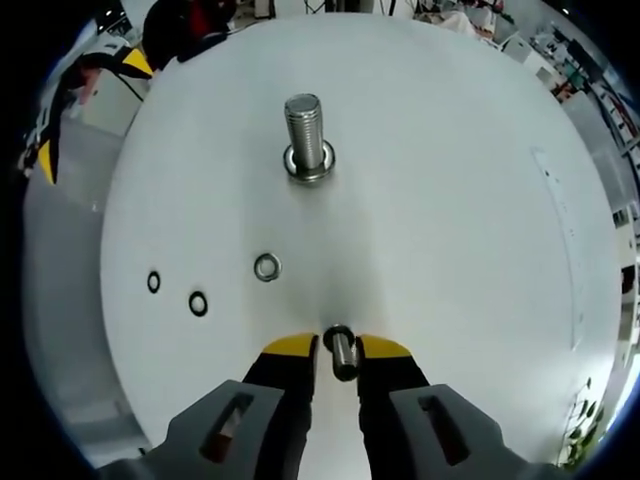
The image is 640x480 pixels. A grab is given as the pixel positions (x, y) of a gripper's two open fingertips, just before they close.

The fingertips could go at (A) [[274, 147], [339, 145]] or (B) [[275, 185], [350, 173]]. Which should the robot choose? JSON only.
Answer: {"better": "A", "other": "misses"}

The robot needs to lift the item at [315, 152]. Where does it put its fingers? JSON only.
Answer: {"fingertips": [[273, 146], [340, 135]]}

